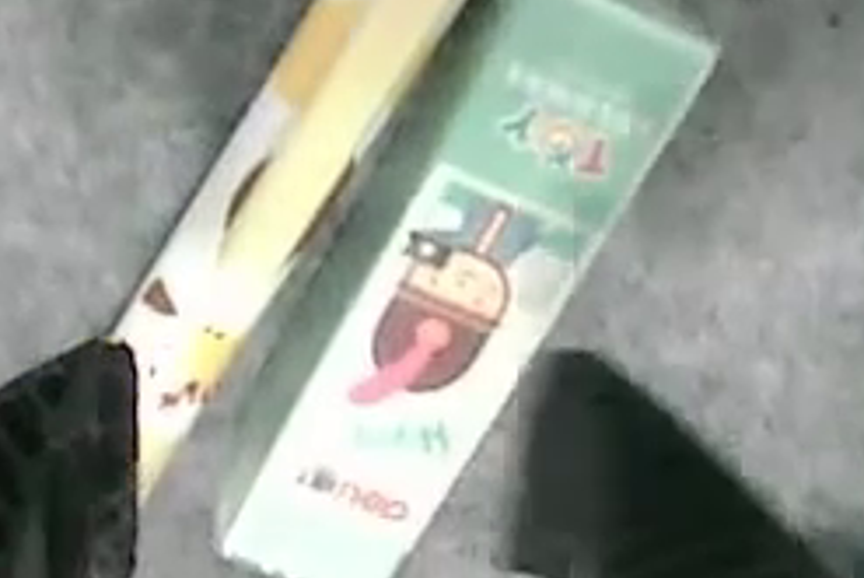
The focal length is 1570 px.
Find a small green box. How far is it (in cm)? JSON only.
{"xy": [543, 106], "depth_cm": 12.3}
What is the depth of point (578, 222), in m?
0.126
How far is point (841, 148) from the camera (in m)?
0.139
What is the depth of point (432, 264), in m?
0.128
